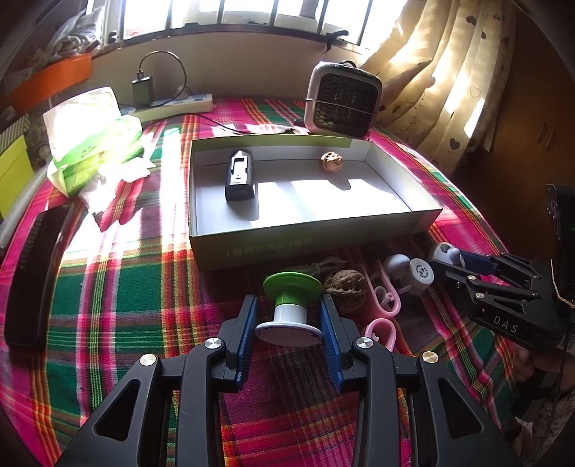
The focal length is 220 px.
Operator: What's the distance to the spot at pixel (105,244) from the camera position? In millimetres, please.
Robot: 144
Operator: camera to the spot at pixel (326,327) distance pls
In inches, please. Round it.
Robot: 4
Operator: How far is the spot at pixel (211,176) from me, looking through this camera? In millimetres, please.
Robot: 215
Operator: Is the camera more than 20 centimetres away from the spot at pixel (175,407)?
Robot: No.
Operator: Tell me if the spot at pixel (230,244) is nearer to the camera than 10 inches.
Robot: Yes.
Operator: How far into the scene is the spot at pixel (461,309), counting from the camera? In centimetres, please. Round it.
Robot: 16
